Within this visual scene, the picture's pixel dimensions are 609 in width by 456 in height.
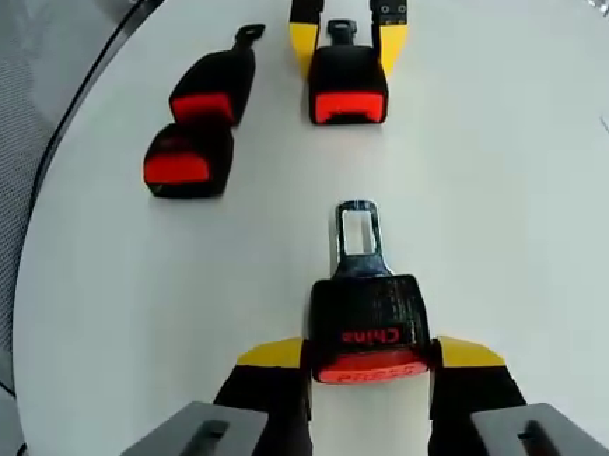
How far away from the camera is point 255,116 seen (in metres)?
0.197

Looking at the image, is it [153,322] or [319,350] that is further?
[153,322]

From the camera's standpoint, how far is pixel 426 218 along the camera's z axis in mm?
154

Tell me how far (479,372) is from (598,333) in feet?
0.455

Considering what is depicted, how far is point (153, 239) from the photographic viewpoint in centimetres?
16.0

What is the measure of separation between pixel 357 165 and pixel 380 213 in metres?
0.034

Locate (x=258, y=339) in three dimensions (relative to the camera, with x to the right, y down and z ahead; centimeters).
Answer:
(-2.3, 5.3, 13.4)

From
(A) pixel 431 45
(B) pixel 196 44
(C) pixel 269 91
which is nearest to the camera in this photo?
(C) pixel 269 91

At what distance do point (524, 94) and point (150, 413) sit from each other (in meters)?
0.368

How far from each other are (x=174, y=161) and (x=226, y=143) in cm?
3.4

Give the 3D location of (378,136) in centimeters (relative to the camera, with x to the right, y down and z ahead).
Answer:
(4.7, -6.0, 18.2)

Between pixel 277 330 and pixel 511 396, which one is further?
pixel 277 330

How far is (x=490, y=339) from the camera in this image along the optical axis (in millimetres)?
122

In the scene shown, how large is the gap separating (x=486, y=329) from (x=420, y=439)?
0.216 feet

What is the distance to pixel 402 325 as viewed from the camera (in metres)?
0.109

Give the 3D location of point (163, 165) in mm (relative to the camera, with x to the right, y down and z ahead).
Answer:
(-81, -33, 152)

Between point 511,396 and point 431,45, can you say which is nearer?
point 511,396

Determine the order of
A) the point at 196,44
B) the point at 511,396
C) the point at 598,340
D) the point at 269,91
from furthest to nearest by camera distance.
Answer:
the point at 196,44, the point at 269,91, the point at 598,340, the point at 511,396

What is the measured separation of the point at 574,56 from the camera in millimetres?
238

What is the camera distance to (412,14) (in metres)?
0.260

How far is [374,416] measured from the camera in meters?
0.113

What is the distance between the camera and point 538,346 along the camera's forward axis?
0.376 feet

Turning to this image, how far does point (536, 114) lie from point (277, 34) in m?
0.259
